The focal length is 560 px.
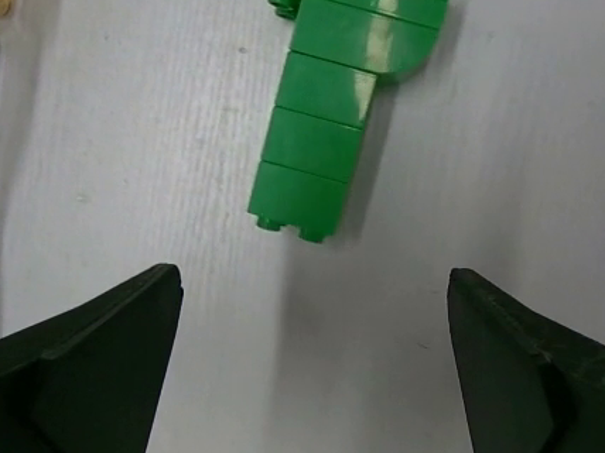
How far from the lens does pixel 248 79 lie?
0.221 metres

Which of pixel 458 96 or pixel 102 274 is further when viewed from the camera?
pixel 102 274

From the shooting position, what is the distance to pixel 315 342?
230mm

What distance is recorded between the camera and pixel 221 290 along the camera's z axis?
232 millimetres

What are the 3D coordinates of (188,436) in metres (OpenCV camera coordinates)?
(-0.049, 0.090, 0.241)

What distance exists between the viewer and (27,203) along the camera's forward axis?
0.238 meters

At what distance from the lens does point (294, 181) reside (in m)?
0.192

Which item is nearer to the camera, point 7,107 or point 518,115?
point 518,115

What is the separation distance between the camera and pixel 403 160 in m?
0.217

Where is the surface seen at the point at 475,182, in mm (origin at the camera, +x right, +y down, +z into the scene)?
(68, -17, 215)

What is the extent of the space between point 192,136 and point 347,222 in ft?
0.233

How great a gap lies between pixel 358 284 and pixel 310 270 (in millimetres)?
20

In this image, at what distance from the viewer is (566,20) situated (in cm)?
20.4

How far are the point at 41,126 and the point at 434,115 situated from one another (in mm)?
160

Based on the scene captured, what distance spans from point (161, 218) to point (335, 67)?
0.097 meters

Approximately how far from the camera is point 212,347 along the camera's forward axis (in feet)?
0.772

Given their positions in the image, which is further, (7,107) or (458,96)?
(7,107)

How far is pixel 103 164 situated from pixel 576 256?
194mm

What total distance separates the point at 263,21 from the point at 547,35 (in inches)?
4.32

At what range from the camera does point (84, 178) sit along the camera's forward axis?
0.766 ft

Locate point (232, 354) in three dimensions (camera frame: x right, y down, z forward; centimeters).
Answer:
(-2.9, 5.4, 23.5)
